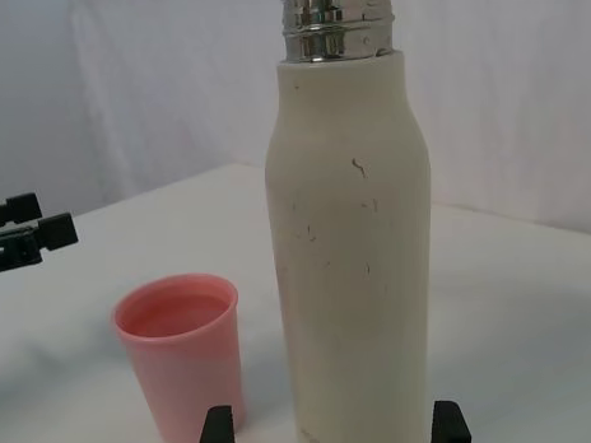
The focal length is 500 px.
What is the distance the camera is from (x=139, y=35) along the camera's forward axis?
2.826 feet

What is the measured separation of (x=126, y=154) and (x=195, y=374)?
0.86m

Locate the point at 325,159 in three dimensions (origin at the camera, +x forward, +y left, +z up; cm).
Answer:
(17.5, -1.0, 2.1)

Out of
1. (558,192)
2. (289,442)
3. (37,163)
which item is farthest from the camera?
(37,163)

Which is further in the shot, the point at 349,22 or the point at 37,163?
the point at 37,163

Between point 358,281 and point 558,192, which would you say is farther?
point 558,192

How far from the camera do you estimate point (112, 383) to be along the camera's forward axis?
0.34 m

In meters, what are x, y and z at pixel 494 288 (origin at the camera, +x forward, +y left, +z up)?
(0.408, -0.166, -0.056)

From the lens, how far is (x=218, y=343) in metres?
0.26

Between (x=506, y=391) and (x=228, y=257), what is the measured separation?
0.30 metres

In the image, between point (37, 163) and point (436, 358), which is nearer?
point (436, 358)

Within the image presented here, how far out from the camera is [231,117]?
0.78m

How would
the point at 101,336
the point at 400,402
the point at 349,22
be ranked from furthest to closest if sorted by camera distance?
1. the point at 101,336
2. the point at 400,402
3. the point at 349,22

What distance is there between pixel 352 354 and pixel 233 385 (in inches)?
4.21

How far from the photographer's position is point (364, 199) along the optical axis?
0.563ft

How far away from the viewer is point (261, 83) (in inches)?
27.91

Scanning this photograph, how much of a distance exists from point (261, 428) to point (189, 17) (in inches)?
25.64

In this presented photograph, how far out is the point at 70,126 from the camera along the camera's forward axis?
40.01 inches

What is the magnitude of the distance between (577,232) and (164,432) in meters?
0.42

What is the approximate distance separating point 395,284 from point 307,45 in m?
0.09

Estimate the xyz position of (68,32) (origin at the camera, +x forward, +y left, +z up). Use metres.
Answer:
(0.978, 0.426, 0.354)

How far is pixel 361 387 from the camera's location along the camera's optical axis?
7.98 inches

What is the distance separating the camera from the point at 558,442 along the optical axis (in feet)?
0.83
